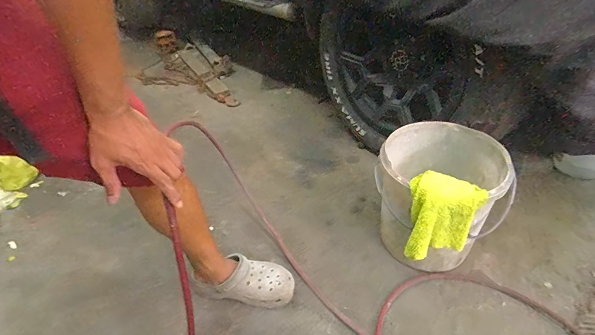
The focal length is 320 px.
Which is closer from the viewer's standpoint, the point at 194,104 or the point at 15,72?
the point at 15,72

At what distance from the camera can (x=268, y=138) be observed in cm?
150.9

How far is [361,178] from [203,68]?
1508 millimetres

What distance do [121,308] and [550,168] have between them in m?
1.399

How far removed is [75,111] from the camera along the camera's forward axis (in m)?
0.455

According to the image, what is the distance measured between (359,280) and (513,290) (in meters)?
0.388

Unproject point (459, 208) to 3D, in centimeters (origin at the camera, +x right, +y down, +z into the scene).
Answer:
(33.5, 8.4, 65.7)

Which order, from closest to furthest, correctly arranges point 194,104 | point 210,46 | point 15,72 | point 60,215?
point 15,72
point 60,215
point 194,104
point 210,46

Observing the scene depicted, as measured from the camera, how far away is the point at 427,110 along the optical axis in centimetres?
106.9

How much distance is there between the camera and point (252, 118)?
1.652 meters

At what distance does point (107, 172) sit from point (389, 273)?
0.731 metres

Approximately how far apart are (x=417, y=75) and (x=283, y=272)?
757 millimetres

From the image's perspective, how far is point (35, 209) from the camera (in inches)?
46.87

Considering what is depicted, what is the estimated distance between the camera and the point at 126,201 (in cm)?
113.5

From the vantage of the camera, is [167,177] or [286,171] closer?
[167,177]

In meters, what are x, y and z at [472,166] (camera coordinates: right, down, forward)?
(0.477, -0.002, 0.869)

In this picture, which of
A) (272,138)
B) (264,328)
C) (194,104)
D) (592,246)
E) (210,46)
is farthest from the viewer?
(210,46)

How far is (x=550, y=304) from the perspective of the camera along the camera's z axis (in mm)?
771

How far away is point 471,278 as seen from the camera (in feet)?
2.802

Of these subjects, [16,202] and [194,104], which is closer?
[16,202]

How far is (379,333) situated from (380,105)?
2.614ft

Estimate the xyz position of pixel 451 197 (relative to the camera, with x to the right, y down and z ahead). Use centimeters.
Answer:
(32.2, 6.2, 66.5)

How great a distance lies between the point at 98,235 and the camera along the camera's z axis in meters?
1.083
